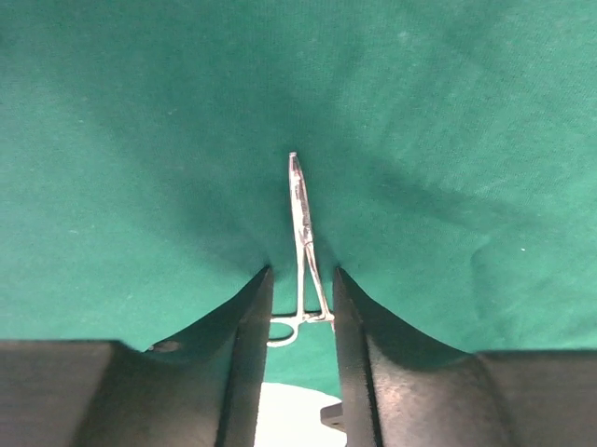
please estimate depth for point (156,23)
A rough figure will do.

0.08 m

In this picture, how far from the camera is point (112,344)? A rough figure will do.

0.03 m

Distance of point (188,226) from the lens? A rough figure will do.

0.12 m

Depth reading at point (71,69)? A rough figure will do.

0.08 m

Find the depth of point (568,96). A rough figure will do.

0.09 m

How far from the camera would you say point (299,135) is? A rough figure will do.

0.10 m

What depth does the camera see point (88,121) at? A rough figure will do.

0.09 m

